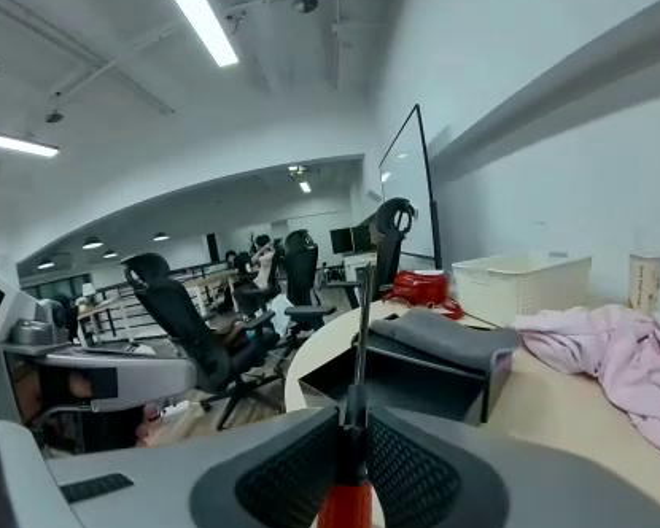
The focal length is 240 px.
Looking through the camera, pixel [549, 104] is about 60.8 centimeters away.
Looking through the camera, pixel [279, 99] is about 304.1 centimeters away.
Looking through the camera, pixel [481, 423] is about 22.6 centimeters away.
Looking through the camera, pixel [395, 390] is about 33.6 centimeters away.
